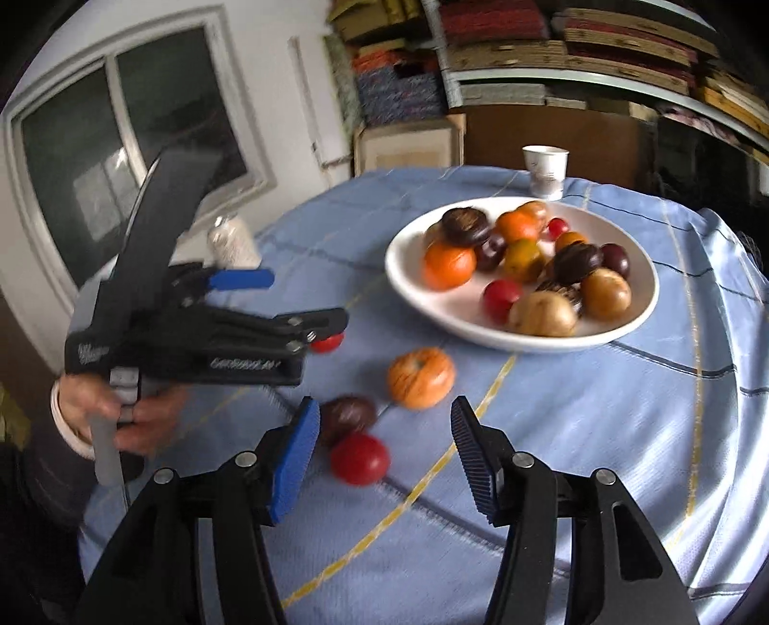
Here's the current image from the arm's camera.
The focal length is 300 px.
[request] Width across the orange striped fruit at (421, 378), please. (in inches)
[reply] I'd estimate 1.6 in.
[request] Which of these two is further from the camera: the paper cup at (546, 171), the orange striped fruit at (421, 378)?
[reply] The paper cup is deeper.
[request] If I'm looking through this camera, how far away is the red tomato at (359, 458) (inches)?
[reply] It's about 5.6 in away.
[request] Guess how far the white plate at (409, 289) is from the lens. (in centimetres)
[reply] About 22.7 cm.
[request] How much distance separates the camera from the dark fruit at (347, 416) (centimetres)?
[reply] That's 15.4 cm.
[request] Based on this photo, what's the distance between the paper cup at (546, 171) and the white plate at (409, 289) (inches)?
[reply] About 13.5 in, straight-line.
